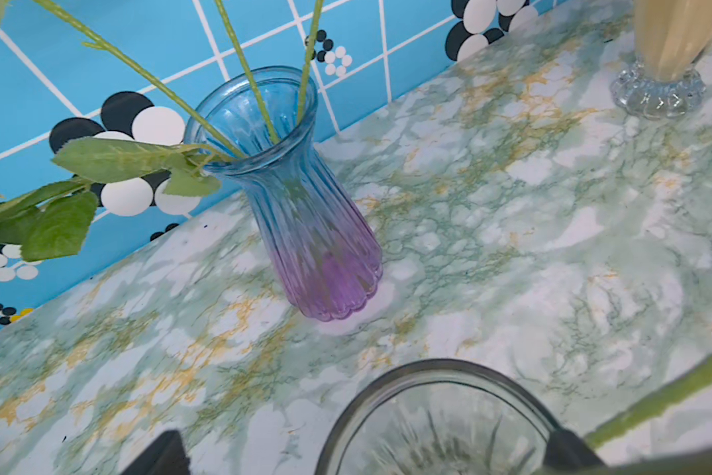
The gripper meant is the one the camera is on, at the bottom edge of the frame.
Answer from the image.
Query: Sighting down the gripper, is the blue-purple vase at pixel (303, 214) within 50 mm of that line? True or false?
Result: false
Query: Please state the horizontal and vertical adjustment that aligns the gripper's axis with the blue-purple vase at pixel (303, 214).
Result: 42 mm left; 81 mm down
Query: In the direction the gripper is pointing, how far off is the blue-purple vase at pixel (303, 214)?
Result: 252 mm
